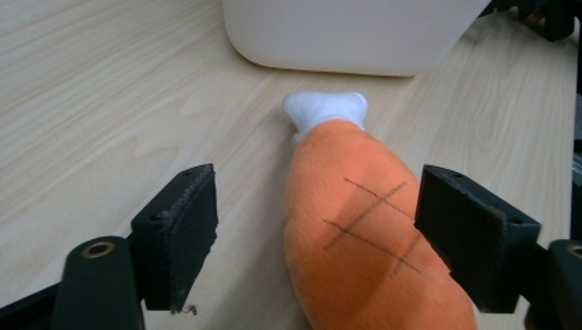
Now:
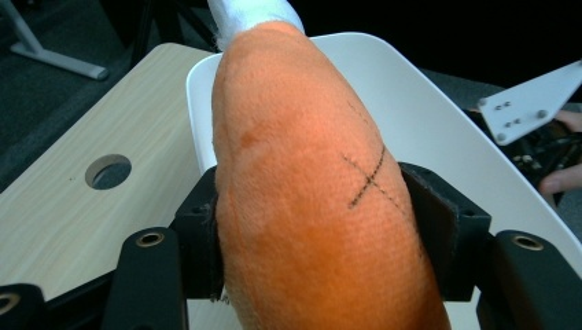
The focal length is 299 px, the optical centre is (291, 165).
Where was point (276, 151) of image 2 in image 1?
moved
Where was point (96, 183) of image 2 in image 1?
out of view
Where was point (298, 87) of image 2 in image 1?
moved
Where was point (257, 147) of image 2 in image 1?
moved
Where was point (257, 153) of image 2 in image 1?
moved
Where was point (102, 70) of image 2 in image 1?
out of view
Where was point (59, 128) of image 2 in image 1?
out of view
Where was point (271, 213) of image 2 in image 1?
moved
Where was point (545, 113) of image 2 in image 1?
out of view
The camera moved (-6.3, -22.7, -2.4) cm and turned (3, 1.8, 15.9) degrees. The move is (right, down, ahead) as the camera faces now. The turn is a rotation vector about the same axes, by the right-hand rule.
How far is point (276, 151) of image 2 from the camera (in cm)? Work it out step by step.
In image 1: it moved, so can't triangulate
Depth by eye ≈ 6.7 cm
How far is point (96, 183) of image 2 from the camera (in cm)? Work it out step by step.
In image 1: out of view, so can't triangulate
Depth by eye ≈ 34.2 cm
